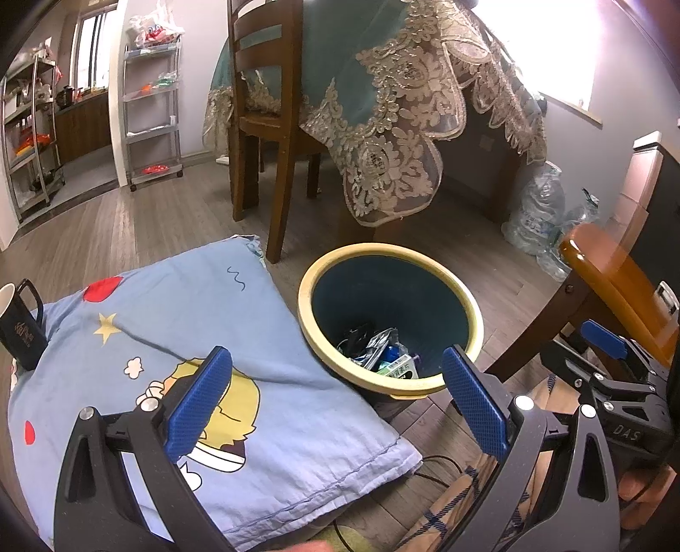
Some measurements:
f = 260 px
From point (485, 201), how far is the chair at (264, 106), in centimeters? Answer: roughly 135.2 cm
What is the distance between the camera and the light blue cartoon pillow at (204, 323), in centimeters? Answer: roughly 30.9 cm
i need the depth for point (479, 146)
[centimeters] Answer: roughly 127.7 cm
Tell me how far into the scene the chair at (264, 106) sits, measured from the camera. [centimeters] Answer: roughly 61.6 cm
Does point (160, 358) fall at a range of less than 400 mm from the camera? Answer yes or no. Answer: yes
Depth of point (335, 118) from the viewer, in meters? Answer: roughly 0.424 m
